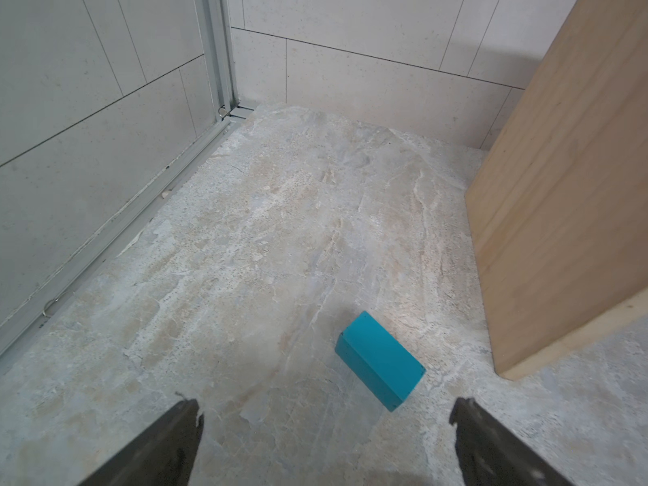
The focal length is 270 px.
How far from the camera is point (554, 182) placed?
0.172 m

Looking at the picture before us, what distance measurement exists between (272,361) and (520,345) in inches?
6.23

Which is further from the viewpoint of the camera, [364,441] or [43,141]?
[43,141]

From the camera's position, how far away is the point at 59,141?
229 mm

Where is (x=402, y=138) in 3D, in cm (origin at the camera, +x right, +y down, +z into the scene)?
(10.8, -13.4, 38.0)

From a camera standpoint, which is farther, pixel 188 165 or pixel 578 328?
pixel 188 165

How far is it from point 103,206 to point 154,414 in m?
0.213

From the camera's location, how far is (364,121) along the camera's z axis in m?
0.417

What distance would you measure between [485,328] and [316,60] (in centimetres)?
37.0

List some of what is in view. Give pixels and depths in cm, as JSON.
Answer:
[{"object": "small teal block", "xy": [379, 359], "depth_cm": 15.9}]

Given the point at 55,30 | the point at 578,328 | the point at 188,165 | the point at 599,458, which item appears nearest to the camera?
the point at 578,328

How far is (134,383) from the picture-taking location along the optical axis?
0.160 m

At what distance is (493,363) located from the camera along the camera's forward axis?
0.186 metres

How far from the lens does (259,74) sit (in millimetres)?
411

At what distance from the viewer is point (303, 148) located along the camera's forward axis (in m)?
0.338

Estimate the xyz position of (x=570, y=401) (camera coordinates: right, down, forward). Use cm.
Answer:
(16.5, 9.9, 17.4)

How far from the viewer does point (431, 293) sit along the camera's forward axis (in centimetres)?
21.9

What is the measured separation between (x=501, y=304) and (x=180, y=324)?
228 mm
